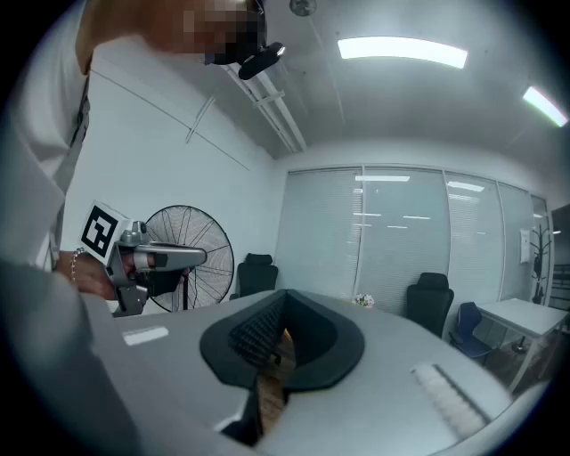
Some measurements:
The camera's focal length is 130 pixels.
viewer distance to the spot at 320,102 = 1.8 meters.
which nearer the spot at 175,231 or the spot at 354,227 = The spot at 175,231.
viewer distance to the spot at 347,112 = 1.7 meters.
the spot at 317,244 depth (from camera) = 1.7 meters.
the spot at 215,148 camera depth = 1.2 meters.
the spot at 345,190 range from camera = 1.6 meters.
